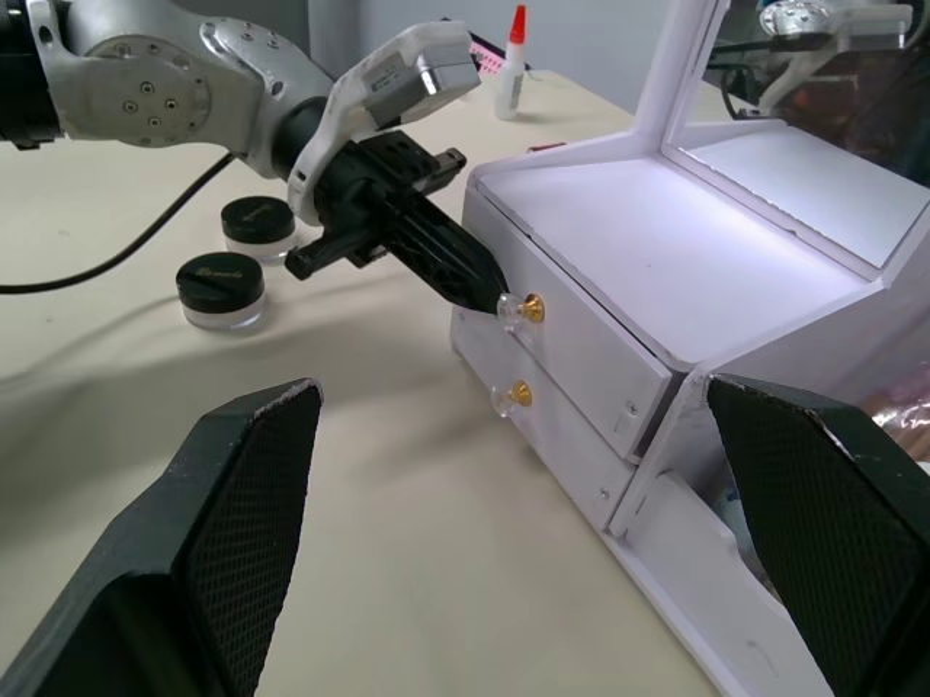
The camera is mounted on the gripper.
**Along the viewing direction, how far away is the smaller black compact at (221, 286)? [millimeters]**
Looks like 359 millimeters.

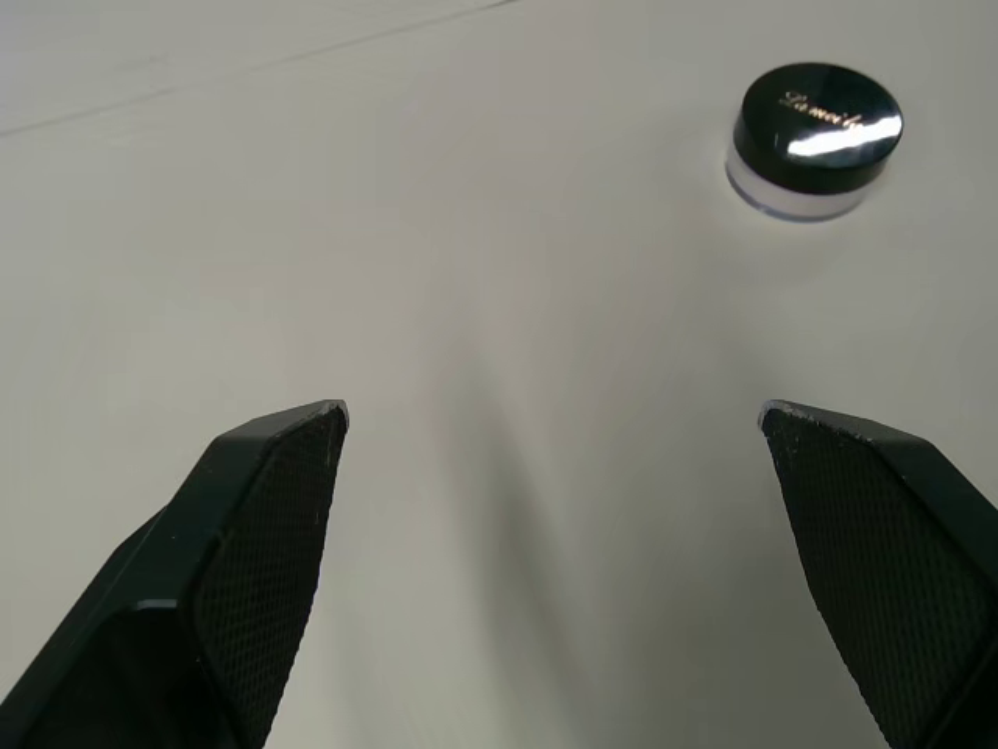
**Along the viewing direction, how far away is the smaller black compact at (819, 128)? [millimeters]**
Looks like 214 millimeters.

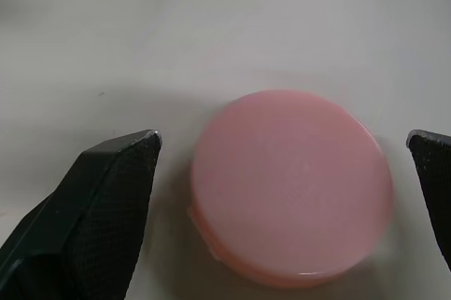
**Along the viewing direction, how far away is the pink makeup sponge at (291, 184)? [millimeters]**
Looks like 96 millimeters.

